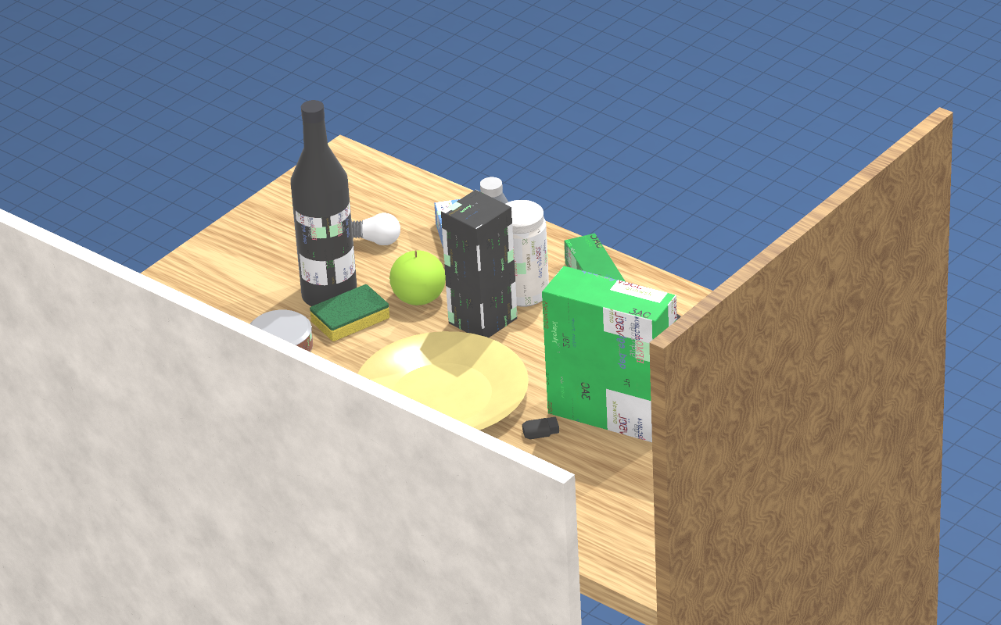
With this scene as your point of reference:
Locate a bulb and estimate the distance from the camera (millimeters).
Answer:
[378,229], 4994 millimeters

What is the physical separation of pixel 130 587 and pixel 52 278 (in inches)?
18.64

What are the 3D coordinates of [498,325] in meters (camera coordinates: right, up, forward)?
(-0.003, -0.017, 4.843)

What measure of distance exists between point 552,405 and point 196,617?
53.2 centimetres

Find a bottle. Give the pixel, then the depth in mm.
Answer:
(321, 214), 4816 mm

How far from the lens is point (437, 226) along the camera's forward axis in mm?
5039

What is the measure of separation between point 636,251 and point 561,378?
1420 millimetres

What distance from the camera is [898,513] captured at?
15.571 ft

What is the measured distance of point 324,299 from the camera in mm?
4899

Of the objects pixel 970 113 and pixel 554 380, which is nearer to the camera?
pixel 554 380

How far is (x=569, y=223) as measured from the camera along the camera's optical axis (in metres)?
6.129

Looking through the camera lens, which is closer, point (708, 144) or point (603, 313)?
point (603, 313)

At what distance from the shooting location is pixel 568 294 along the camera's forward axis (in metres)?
4.578

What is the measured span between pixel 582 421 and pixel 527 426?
0.075m

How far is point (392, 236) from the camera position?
4.998 meters

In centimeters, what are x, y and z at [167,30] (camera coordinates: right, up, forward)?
(-61.0, 51.7, 668.8)

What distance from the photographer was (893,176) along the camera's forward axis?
4.408 m

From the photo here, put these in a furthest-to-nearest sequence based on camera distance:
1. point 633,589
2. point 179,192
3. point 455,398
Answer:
point 179,192 > point 455,398 > point 633,589

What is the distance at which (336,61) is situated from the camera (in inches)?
258.91
